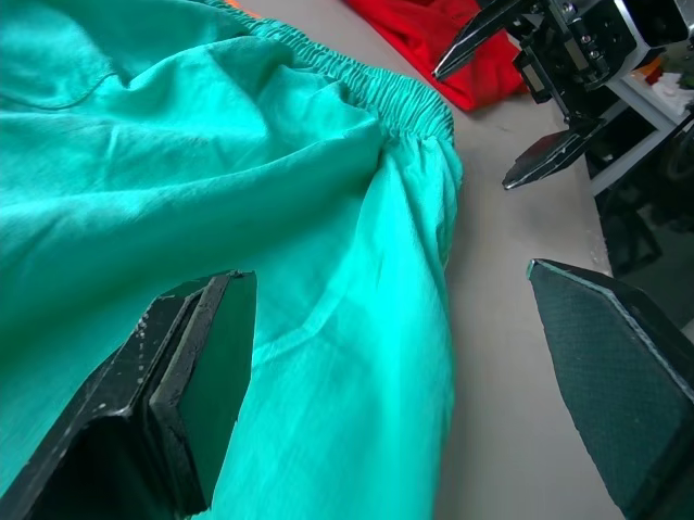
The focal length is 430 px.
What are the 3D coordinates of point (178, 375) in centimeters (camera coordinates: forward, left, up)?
(6.1, 2.4, -1.7)

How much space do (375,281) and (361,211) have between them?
0.142 feet

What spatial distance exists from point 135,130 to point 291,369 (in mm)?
112

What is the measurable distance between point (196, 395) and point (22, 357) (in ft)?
0.267

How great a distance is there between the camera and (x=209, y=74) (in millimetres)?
203

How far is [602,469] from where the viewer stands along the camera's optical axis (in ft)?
0.245

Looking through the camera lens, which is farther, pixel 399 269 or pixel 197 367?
pixel 399 269

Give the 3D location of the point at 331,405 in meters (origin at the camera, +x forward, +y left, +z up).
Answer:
(0.148, 0.005, -0.050)

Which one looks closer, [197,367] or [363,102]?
[197,367]

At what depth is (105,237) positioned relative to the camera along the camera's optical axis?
12.6 centimetres

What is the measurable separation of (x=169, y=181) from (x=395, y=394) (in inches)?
4.69

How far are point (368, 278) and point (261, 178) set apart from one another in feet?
0.209

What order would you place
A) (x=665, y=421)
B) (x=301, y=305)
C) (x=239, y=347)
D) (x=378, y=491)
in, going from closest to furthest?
(x=665, y=421) < (x=239, y=347) < (x=378, y=491) < (x=301, y=305)

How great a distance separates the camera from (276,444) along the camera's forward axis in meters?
0.133

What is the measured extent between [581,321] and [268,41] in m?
0.229

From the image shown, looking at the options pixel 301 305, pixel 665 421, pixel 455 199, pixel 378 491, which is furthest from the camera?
pixel 455 199

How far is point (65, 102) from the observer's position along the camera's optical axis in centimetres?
18.1

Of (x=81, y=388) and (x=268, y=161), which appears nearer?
(x=81, y=388)

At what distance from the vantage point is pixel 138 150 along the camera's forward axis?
0.535 feet

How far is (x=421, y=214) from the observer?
221 millimetres

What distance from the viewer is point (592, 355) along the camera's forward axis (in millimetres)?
77

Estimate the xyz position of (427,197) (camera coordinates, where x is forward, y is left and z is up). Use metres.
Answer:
(0.229, -0.043, 0.034)

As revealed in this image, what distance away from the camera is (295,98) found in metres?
0.241
